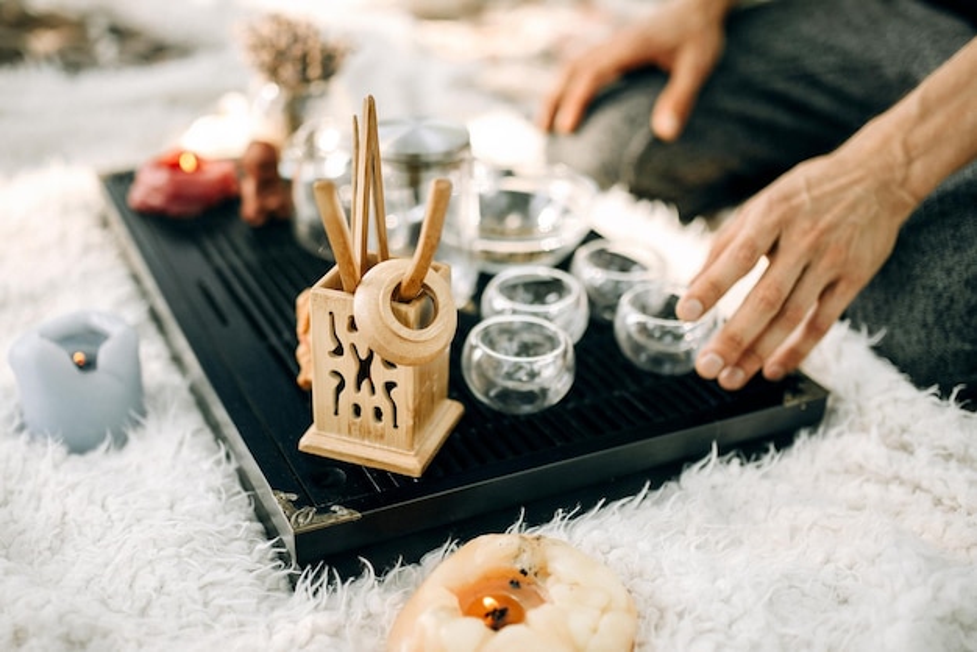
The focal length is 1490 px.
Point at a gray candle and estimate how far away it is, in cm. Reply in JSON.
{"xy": [80, 378], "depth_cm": 83.5}
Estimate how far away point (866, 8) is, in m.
1.210
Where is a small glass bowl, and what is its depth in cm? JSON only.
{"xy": [531, 216], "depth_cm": 105.4}
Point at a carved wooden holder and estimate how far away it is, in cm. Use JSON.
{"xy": [380, 334], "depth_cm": 73.9}
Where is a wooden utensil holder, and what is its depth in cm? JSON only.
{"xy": [373, 387], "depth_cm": 79.3}
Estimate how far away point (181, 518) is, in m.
0.802
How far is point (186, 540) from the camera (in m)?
0.792
